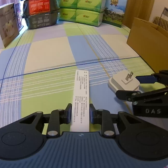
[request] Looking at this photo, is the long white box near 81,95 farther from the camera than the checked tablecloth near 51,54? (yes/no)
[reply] no
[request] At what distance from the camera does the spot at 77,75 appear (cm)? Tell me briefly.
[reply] The spot at 77,75 is at a depth of 17.4 cm.
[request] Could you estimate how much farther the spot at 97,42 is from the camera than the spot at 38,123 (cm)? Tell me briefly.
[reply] The front-to-back separation from the spot at 38,123 back to the spot at 97,42 is 26.8 cm.
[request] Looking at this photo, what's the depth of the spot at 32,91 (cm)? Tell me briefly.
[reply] The camera sees the spot at 32,91 at a depth of 19.4 cm.
